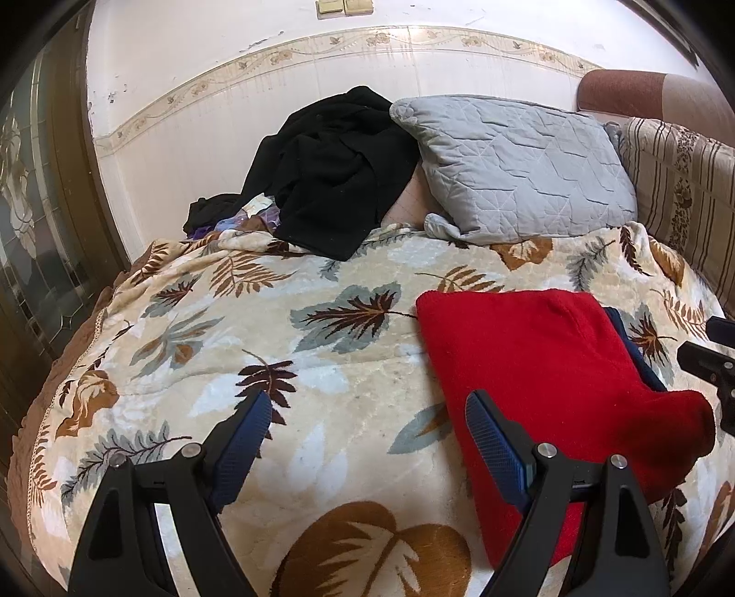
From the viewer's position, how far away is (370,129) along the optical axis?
59.1 centimetres

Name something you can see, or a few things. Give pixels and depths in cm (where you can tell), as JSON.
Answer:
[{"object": "red garment", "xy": [546, 367], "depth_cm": 17.3}, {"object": "grey quilted pillow", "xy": [518, 169], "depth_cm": 41.2}, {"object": "striped cushion", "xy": [684, 192]}, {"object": "leaf-patterned blanket", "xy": [285, 331], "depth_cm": 32.6}, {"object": "dark glazed door", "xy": [32, 220]}]

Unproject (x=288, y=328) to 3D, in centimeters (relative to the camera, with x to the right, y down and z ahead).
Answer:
(-9.4, 1.3, 33.1)

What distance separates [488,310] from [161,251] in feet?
2.219

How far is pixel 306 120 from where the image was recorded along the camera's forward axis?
596 millimetres

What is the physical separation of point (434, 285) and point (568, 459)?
327mm

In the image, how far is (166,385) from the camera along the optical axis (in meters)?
0.261

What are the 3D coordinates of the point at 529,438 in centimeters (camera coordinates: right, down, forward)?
(5.3, 4.0, 7.5)

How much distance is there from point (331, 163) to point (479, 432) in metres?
0.561

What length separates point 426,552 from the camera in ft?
0.415

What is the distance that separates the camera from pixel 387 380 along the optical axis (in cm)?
25.4

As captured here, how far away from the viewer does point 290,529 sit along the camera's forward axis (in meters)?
0.146

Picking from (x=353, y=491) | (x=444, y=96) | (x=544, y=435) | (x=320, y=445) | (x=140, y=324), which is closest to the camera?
(x=544, y=435)

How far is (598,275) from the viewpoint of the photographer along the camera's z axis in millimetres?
335

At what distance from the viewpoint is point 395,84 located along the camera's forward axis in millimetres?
628

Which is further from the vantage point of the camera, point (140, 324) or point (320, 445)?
point (140, 324)

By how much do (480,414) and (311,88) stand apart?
0.924m

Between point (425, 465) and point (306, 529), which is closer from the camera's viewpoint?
point (306, 529)
